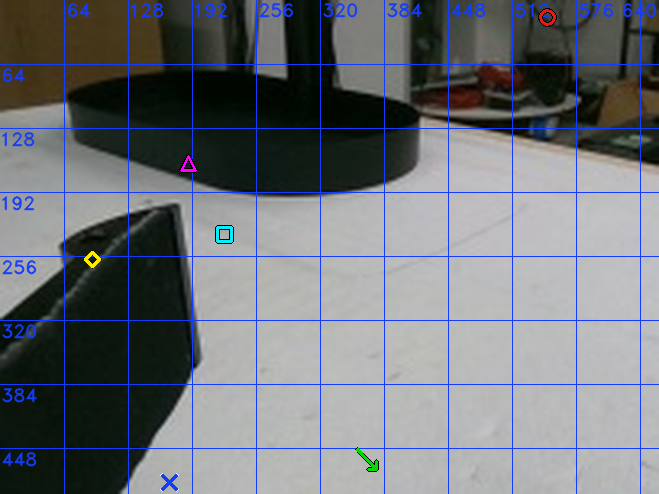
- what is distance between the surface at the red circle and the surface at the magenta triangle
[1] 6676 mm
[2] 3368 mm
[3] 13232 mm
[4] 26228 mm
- [2] 3368 mm
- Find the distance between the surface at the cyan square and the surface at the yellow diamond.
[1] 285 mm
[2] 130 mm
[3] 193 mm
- [1] 285 mm
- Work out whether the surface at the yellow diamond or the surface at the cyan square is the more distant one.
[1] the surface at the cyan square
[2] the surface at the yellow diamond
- [1] the surface at the cyan square
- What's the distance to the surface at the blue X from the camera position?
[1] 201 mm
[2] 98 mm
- [1] 201 mm
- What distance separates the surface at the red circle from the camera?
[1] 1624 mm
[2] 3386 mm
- [2] 3386 mm
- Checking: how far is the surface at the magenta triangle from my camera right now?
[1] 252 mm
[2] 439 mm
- [2] 439 mm
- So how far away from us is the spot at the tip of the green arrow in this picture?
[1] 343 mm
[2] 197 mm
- [2] 197 mm
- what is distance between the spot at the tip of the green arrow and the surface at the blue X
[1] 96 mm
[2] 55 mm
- [2] 55 mm
